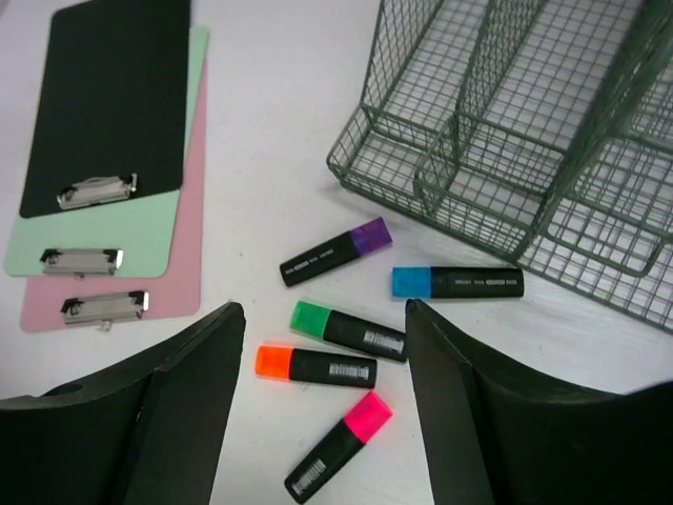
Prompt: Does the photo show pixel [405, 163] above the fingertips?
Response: yes

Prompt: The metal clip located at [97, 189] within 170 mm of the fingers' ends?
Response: no

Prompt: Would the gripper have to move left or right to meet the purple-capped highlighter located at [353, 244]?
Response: right

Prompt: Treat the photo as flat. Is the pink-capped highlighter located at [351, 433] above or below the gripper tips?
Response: below

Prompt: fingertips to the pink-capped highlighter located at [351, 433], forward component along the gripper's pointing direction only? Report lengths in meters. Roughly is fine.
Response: 0.02 m

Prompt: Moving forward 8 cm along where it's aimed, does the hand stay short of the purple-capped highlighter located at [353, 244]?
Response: yes

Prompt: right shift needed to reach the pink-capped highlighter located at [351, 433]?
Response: yes

